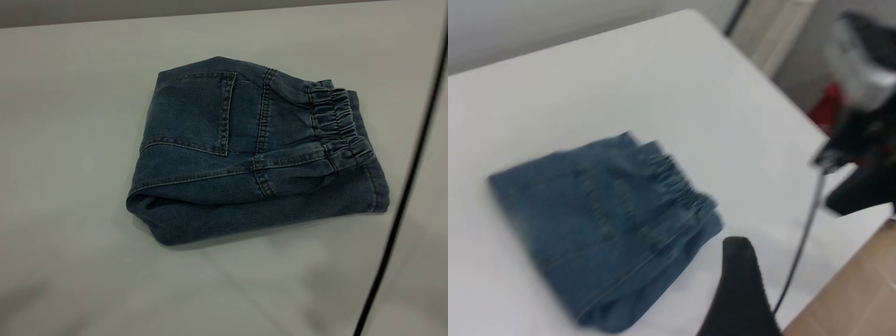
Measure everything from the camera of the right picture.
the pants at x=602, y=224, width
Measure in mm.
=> 265mm
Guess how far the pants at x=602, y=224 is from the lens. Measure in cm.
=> 59.7cm
